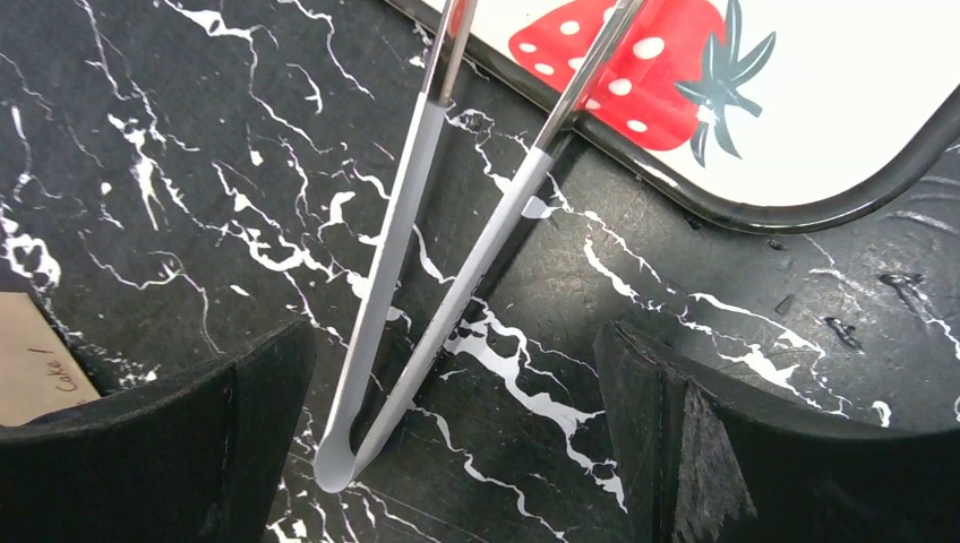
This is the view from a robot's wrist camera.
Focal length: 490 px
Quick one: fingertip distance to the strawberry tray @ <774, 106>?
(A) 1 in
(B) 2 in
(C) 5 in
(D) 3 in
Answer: (C) 5 in
